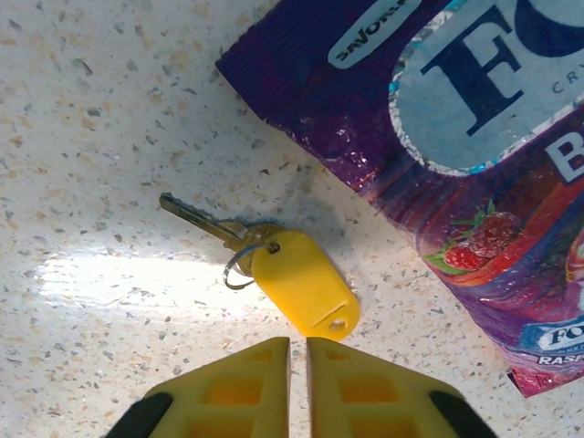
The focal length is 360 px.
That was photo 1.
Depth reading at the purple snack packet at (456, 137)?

8.1 cm.

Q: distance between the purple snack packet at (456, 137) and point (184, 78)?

6.7 cm.

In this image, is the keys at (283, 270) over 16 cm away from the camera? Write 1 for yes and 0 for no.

0

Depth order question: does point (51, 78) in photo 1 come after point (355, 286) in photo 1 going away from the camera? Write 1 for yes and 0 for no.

0

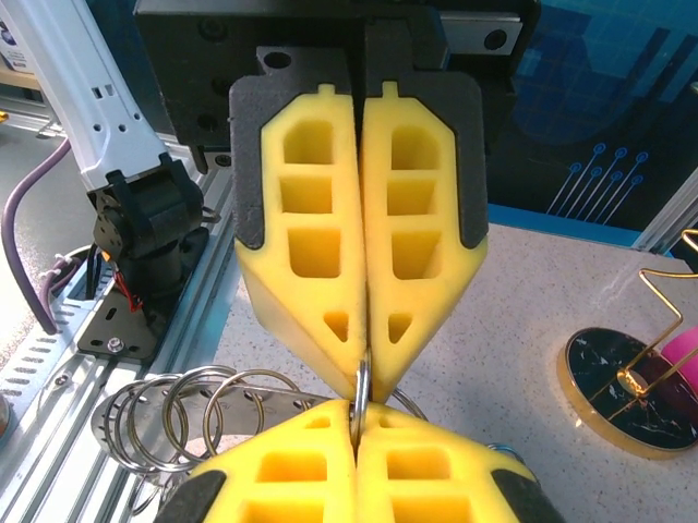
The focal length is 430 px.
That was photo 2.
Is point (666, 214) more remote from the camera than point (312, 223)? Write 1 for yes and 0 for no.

1

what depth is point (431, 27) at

9.9 cm.

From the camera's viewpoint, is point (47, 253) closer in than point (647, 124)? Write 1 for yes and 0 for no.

1

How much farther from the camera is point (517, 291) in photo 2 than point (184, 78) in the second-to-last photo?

49.1 cm.

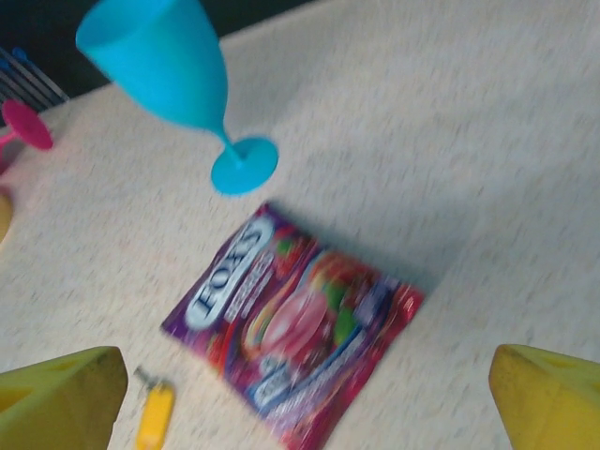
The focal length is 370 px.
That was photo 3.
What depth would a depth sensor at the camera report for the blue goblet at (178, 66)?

23.7 cm.

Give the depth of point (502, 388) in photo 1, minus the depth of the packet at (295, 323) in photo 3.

-8.1 cm.

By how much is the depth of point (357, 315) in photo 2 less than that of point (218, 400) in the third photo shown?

17.4 cm.

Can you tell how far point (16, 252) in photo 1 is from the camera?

10.1 cm.

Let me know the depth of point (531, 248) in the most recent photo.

23.5 cm.

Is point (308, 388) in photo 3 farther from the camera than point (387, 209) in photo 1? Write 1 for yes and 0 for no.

1

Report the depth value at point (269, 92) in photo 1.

8.6 cm.

